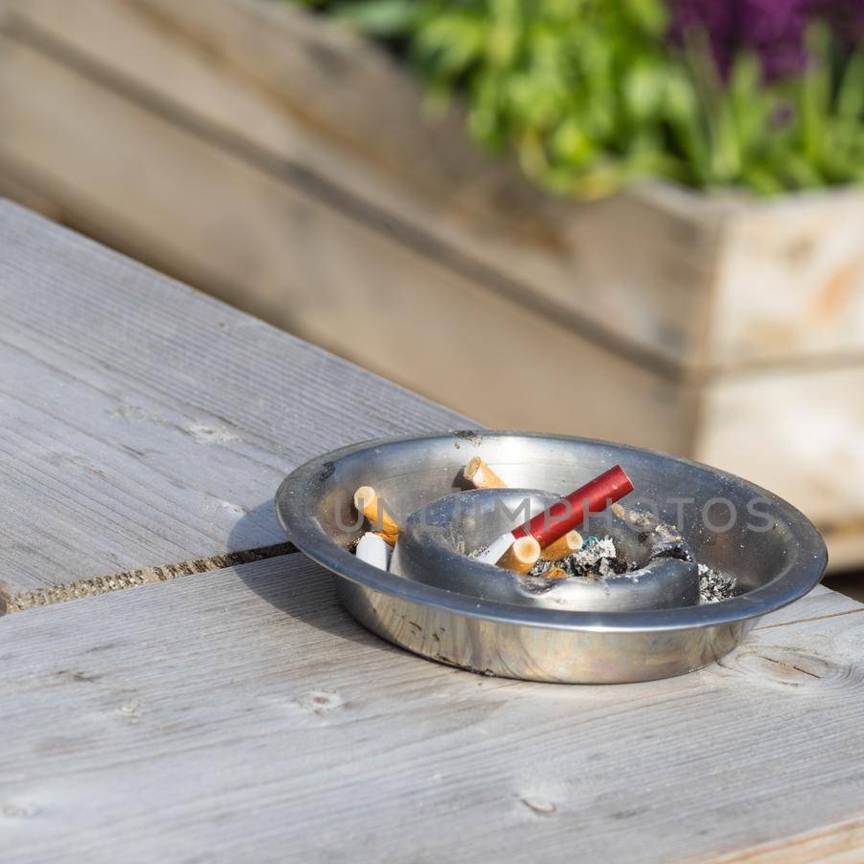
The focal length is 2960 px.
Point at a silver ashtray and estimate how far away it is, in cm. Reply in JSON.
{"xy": [545, 606], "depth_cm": 71.7}
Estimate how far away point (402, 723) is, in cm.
68.5
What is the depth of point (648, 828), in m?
0.648
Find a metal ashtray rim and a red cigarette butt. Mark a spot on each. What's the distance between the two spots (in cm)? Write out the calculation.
Metal ashtray rim: at (545, 619), depth ≈ 69.3 cm
Red cigarette butt: at (578, 507), depth ≈ 74.8 cm
Gap across the image ≈ 2.7 cm
Depth gap = 74.8 - 69.3 = 5.5 cm
Total distance = sqrt(gap across the image^2 + depth gap^2) = sqrt(2.7^2 + 5.5^2) = 6.1 cm
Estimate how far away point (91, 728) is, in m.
0.672
